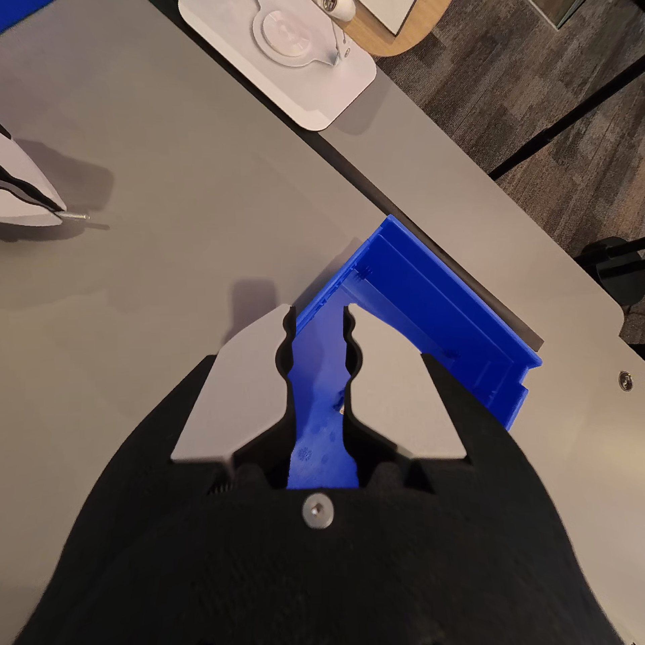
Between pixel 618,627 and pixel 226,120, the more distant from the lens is pixel 618,627.
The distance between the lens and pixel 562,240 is 145 cm.
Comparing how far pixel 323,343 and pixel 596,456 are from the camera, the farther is pixel 596,456.
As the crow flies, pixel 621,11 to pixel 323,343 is 345 cm.
